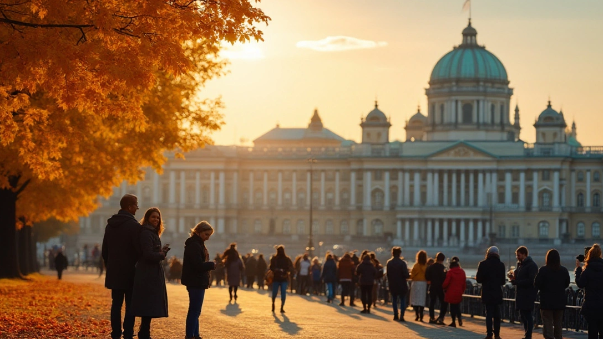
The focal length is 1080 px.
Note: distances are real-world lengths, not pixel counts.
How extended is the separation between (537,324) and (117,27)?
13698 mm

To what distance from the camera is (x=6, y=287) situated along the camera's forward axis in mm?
32411

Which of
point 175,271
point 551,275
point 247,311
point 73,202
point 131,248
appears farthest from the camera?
point 175,271

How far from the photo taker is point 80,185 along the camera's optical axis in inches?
1426

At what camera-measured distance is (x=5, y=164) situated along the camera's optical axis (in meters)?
35.6

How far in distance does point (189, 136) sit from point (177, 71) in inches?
677

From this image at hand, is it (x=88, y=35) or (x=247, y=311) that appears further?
(x=247, y=311)

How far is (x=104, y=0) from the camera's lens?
1782 cm

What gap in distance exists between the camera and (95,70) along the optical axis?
1793 cm

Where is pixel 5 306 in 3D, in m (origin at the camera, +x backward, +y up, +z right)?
(-22.64, -2.89, -6.24)

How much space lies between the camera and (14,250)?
135 ft

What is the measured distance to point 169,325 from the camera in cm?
2052

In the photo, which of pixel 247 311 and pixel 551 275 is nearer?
pixel 551 275

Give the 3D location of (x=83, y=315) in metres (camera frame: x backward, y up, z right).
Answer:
(-21.57, -2.93, -4.37)

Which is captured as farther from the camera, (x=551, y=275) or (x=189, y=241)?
(x=551, y=275)

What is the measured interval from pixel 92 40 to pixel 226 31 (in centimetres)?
254

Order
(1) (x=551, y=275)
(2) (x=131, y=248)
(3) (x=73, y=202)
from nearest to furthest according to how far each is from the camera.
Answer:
(2) (x=131, y=248) → (1) (x=551, y=275) → (3) (x=73, y=202)

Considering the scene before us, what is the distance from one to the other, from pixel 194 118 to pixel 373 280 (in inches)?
360

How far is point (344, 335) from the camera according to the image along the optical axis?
20920 mm

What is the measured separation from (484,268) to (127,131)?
1403cm

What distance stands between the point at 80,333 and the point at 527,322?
8.69 metres

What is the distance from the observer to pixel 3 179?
36051 mm

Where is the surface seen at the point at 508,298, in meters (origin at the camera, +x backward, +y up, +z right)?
(-28.33, -3.39, 5.43)
